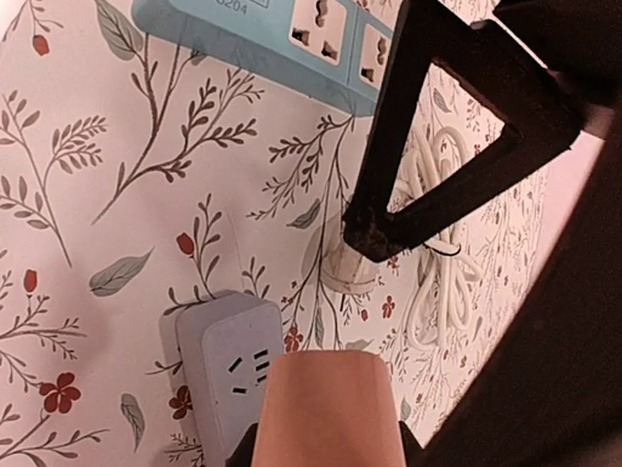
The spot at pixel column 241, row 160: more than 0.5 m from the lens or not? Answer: nope
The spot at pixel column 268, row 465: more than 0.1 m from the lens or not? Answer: nope
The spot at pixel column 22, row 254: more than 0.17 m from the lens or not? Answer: nope
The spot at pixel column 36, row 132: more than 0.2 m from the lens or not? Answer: nope
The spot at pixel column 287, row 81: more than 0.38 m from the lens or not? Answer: nope
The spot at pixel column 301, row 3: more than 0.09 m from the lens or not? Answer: yep
